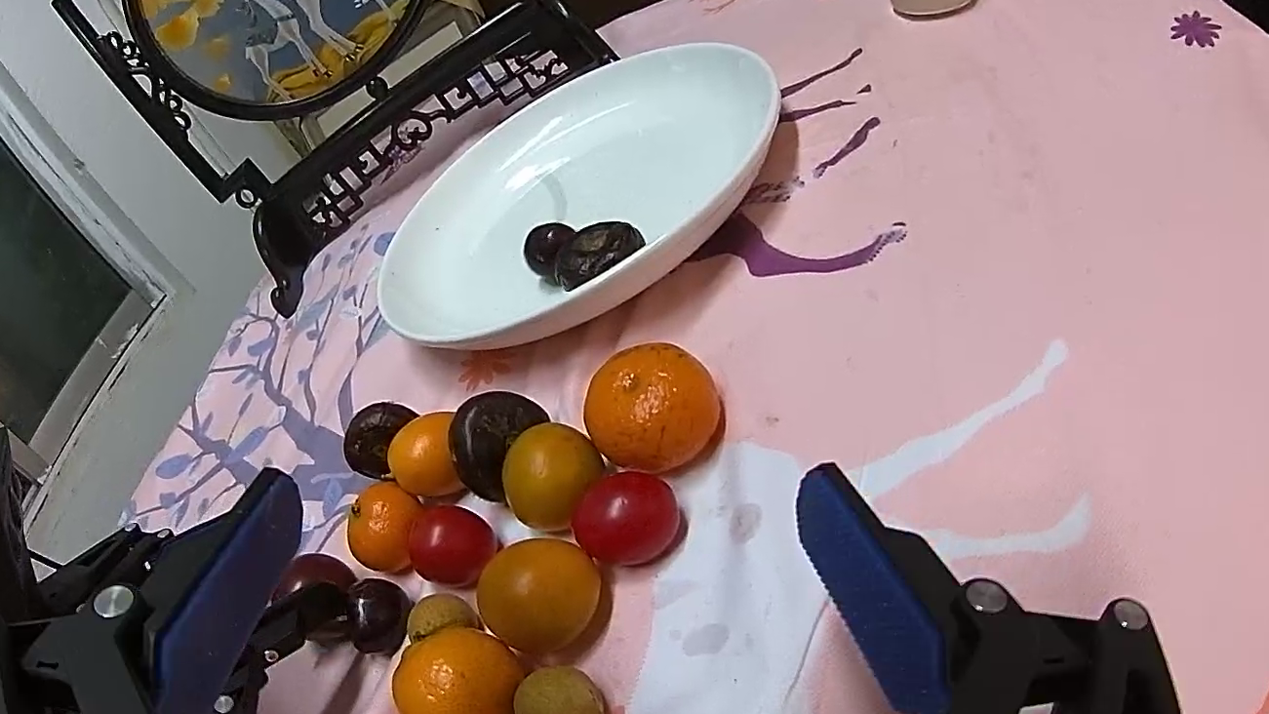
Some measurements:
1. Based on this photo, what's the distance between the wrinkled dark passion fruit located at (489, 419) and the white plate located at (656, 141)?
Looks like 21.2 centimeters.
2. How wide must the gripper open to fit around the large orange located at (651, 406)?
Somewhere near 4.3 centimeters.
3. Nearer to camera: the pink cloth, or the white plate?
the pink cloth
